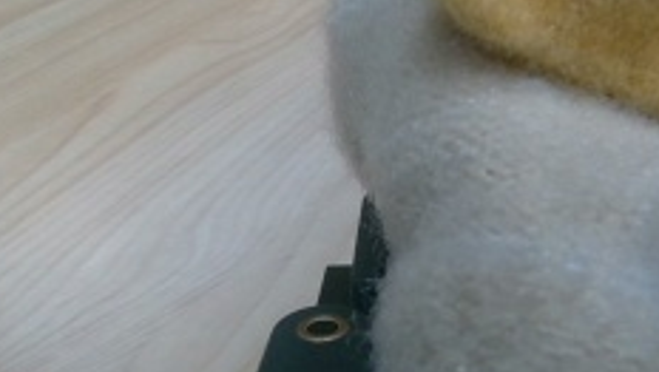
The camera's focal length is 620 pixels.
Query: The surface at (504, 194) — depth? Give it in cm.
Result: About 6.7 cm
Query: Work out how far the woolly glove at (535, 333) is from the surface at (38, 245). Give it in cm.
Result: About 21.9 cm
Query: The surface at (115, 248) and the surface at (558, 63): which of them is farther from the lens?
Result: The surface at (115, 248)
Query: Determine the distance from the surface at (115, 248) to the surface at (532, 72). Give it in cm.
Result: About 20.1 cm
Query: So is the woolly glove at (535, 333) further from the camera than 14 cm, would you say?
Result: No
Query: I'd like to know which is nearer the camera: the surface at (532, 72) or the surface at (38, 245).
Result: The surface at (532, 72)
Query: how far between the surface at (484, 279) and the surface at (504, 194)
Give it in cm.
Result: About 1.0 cm
